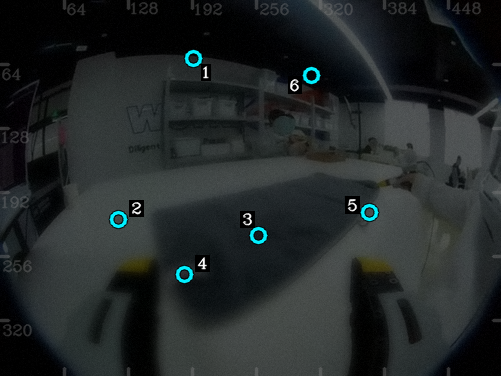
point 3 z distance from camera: 0.28 m
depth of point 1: 2.19 m
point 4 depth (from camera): 0.17 m
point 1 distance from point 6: 2.90 m
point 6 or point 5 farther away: point 6
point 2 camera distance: 0.31 m
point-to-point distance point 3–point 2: 0.35 m
